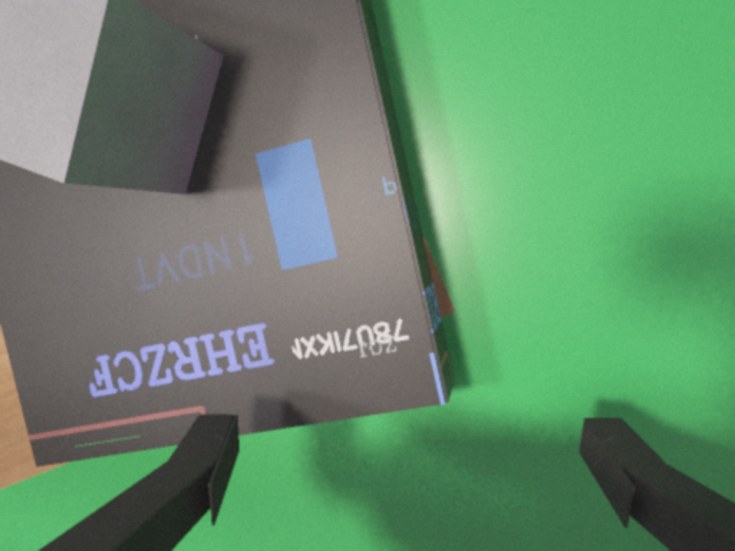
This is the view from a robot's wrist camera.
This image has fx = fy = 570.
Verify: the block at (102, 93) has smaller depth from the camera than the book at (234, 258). Yep
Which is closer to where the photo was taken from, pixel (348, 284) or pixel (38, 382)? Pixel (348, 284) sits closer.
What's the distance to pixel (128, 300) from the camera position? 18.5 cm.
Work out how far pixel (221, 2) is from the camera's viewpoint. Close to 16.9 cm.
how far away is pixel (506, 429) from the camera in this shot It's 18.7 cm away.
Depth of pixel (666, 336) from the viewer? Somewhere near 17.4 cm.
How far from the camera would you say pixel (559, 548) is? 18.7 cm, roughly.
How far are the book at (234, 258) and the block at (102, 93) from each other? About 6.1 cm, straight-line.
